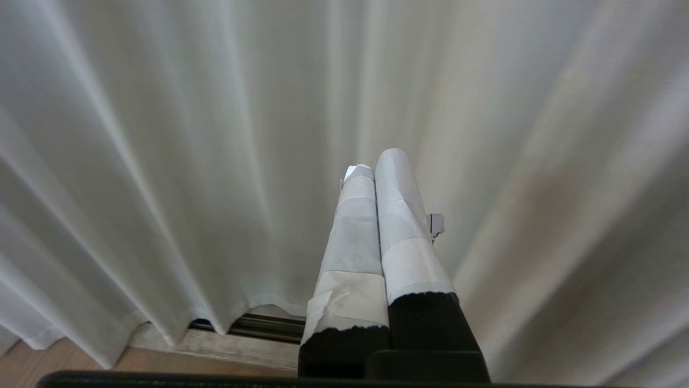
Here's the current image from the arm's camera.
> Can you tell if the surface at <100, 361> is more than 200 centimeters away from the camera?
No
